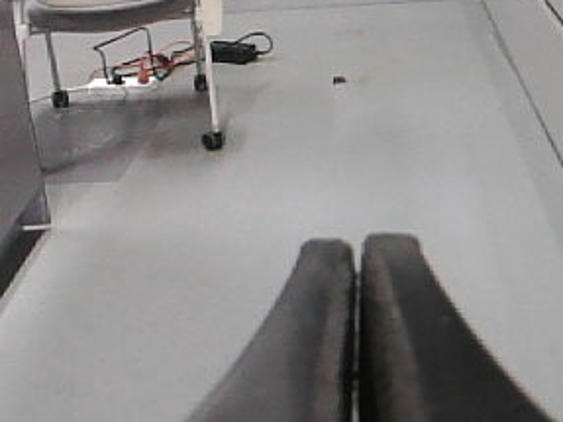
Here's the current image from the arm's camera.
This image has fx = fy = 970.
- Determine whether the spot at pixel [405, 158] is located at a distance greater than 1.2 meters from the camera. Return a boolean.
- true
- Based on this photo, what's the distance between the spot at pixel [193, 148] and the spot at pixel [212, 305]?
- 0.81 meters or so.
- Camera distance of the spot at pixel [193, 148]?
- I'd estimate 2.67 meters.
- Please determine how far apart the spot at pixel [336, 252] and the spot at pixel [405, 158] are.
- 2.39 meters
